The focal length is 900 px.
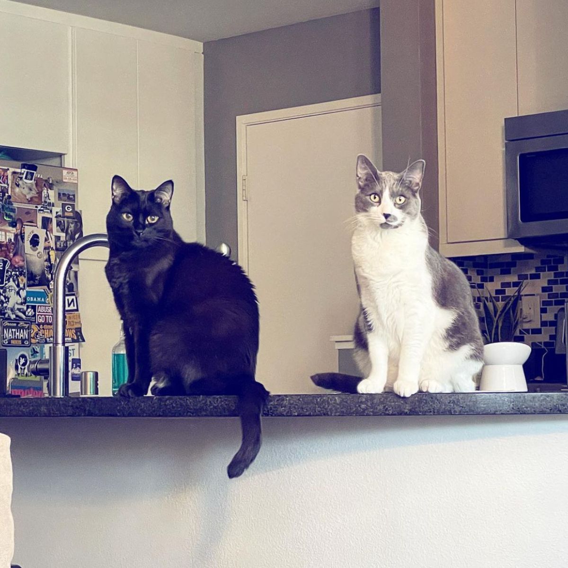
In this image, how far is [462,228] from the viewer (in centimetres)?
352

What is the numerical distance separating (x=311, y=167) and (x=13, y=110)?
1.45 metres

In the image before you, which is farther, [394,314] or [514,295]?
[514,295]

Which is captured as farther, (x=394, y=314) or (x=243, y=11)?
(x=243, y=11)

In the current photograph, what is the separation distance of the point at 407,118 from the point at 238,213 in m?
1.30

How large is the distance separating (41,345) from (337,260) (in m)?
1.45

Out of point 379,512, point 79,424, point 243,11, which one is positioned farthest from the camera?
point 243,11

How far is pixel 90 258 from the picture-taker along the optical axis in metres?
4.27

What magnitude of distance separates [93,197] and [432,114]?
1688 millimetres

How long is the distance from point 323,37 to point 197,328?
3.12m

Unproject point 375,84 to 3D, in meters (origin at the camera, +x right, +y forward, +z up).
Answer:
(0.44, 4.32, 0.96)

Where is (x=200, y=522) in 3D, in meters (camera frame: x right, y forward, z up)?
(-0.16, 1.72, -0.45)

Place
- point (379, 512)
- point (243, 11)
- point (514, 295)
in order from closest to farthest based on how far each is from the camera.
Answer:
point (379, 512), point (514, 295), point (243, 11)

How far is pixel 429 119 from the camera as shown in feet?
12.0

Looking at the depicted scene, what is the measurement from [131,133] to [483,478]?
3417 millimetres

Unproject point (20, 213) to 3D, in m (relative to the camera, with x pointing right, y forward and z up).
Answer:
(-1.18, 4.03, 0.31)

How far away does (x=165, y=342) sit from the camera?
1.69 m

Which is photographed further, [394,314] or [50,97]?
[50,97]

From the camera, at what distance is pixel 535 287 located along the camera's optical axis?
3.71m

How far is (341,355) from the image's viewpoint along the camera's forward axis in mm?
4172

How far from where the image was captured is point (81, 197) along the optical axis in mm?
4297

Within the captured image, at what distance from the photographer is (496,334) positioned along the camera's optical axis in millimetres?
3648

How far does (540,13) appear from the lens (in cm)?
338
